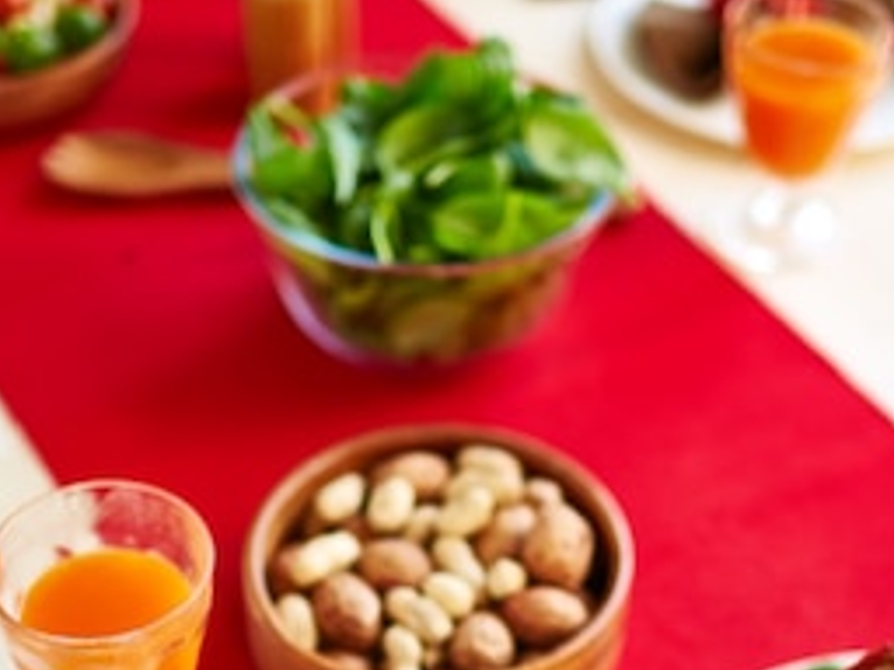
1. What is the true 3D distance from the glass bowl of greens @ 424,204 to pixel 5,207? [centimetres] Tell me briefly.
~26 centimetres
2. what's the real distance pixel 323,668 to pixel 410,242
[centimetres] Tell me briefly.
Around 25 centimetres.
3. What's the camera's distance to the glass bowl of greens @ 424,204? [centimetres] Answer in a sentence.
The camera is 121 centimetres from the glass bowl of greens @ 424,204.
